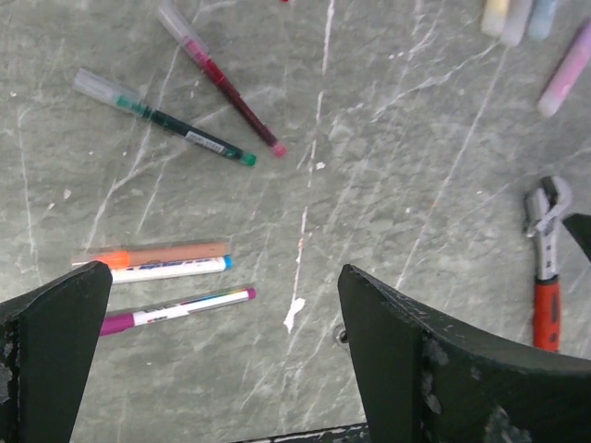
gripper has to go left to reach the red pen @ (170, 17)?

yep

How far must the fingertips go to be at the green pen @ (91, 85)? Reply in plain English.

Close to 18.5cm.

